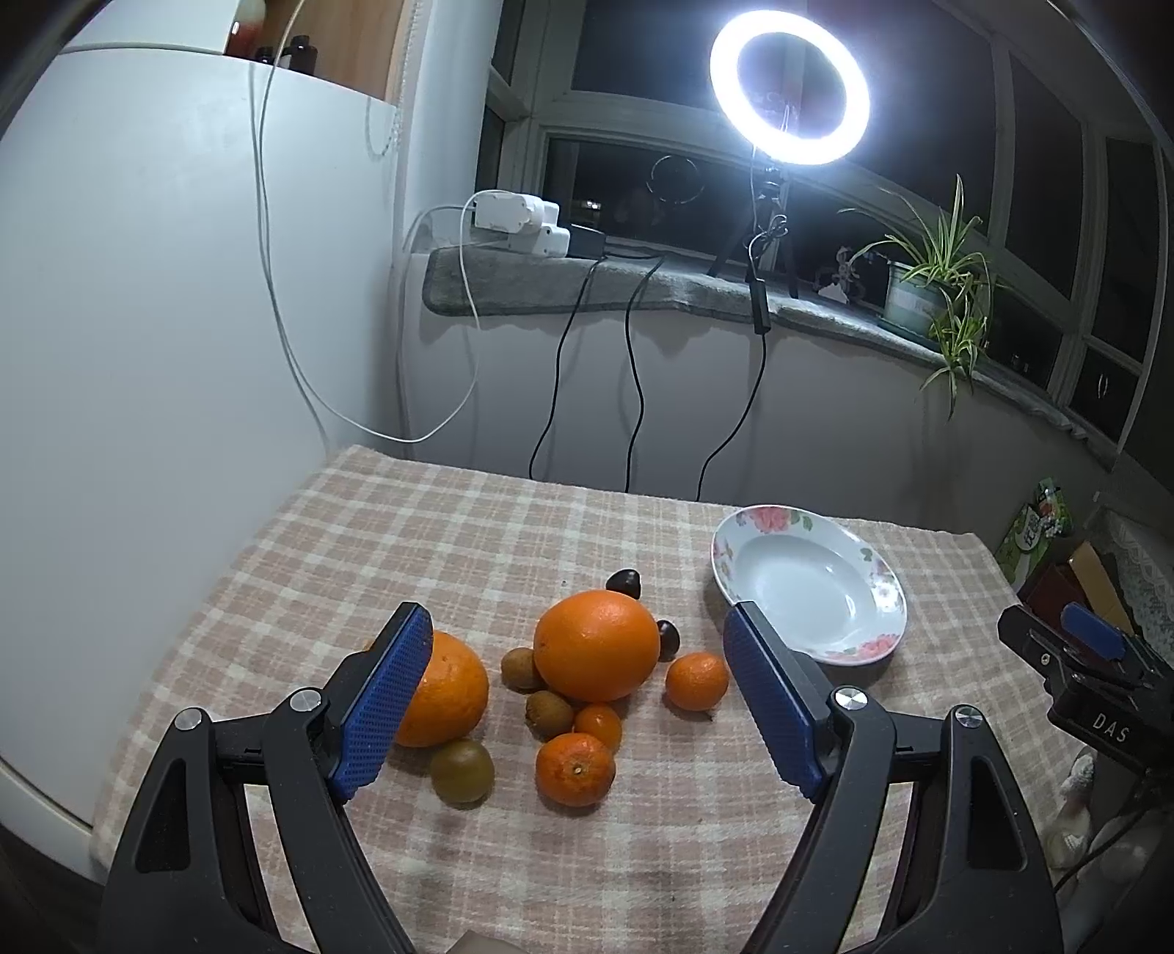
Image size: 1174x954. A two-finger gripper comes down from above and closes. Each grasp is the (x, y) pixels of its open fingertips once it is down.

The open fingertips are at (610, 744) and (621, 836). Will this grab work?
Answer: No

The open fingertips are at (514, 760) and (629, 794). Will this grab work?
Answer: Yes

